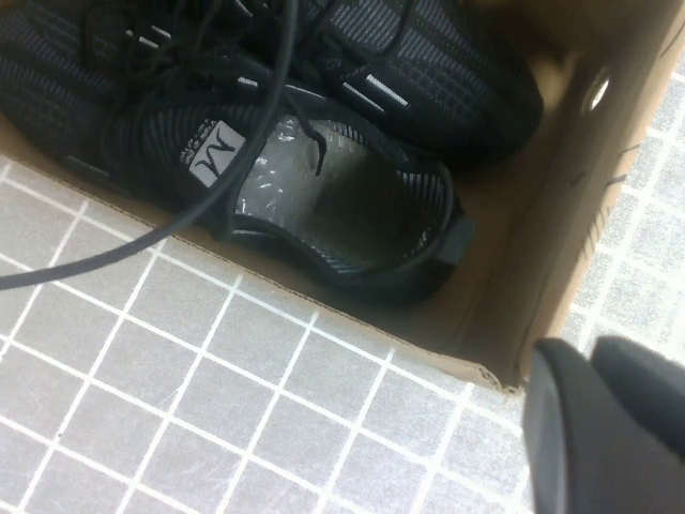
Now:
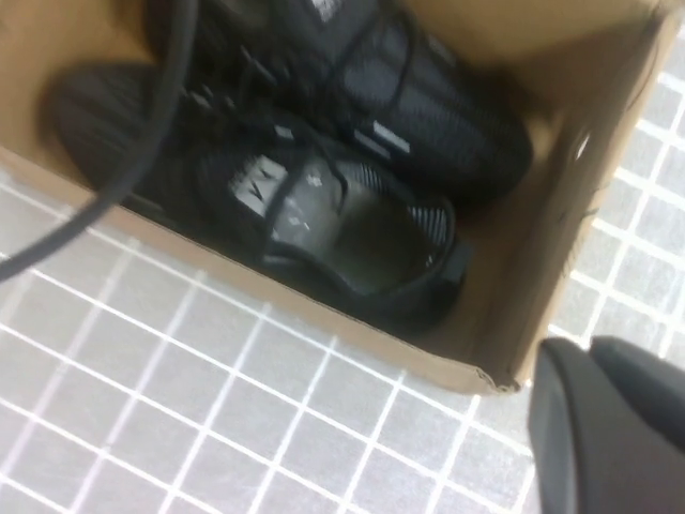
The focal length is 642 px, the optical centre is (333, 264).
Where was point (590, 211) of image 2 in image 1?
[617, 178]
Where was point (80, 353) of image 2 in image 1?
[24, 333]
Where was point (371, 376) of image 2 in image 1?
[356, 355]
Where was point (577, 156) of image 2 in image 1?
[592, 106]
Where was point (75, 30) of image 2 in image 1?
out of view
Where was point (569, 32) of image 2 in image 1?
out of view
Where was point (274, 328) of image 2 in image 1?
[246, 302]
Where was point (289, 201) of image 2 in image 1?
[260, 161]
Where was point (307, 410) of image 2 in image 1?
[284, 393]
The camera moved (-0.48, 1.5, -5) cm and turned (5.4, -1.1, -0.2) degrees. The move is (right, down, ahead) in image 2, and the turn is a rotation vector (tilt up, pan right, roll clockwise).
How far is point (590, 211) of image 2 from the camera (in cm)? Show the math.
In image 1: (617, 178)
Lens distortion: small
Without the rotation = (617, 178) rotated by (-5.4, 1.1, 0.2) degrees = (630, 240)
Shift in x = 630 − 590 = 40 px
Pixels from centre = 630 − 333 = 297 px
Depth = (focal length × move right − pixels from centre × move ahead) ÷ shift = (642 × (-0.48) − 297 × (-5)) ÷ 40 = (-308.16 − (-1485)) ÷ 40 = 1176.84 ÷ 40 = 29.4 cm
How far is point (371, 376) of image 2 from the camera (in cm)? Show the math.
In image 1: (356, 355)
Lens distortion: small
Without the rotation = (356, 355) rotated by (-5.4, 1.1, 0.2) degrees = (368, 418)
Shift in y = 418 − 376 = 42 px
Pixels from centre = 418 − 264 = 154 px
Depth = (focal length × move down − pixels from centre × move ahead) ÷ shift = (642 × 1.5 − 154 × (-5)) ÷ 42 = (963 − (-770)) ÷ 42 = 1733 ÷ 42 = 41.3 cm
